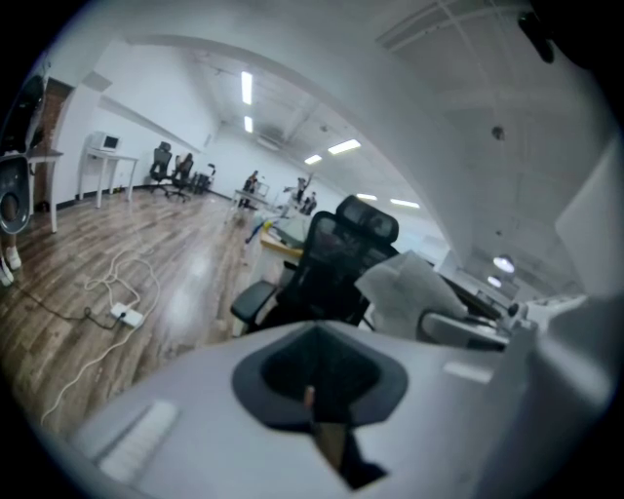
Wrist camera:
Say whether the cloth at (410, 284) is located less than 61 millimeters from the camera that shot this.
no
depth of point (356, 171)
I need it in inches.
177.8 inches
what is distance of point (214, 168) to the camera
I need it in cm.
435.1 centimeters
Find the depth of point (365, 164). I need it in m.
3.928 meters
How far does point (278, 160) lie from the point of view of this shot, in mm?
5108 millimeters
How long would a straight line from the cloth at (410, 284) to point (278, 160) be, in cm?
627.3 centimeters
